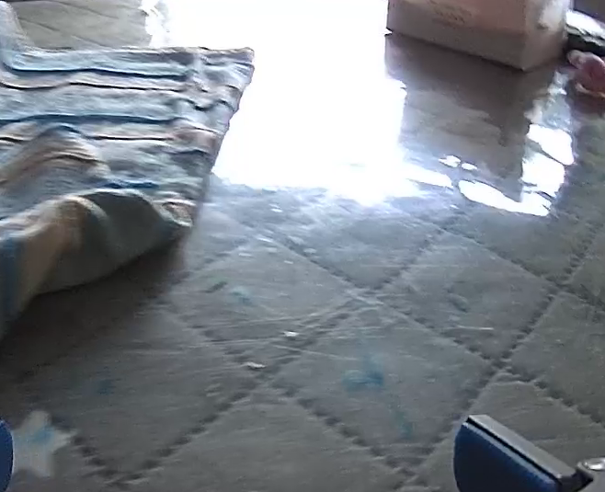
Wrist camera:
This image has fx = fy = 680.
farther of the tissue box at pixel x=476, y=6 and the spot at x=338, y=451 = tissue box at pixel x=476, y=6
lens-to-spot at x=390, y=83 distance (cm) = 38.3
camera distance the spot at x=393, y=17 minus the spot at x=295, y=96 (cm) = 9.9
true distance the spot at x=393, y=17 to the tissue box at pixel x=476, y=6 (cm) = 6.4
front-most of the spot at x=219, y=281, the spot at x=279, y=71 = spot at x=219, y=281
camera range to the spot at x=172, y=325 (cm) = 20.3
